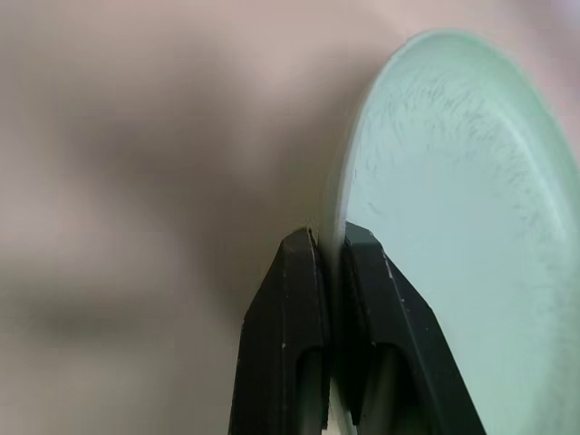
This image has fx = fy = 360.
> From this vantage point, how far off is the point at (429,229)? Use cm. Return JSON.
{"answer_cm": 14.0}
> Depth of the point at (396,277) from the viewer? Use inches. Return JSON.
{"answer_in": 2.7}
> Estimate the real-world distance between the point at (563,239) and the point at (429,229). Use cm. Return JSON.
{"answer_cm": 10.4}
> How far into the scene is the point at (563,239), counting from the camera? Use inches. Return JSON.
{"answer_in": 7.4}
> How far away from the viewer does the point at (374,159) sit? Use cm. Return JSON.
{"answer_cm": 12.4}
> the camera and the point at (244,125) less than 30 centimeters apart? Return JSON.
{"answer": true}
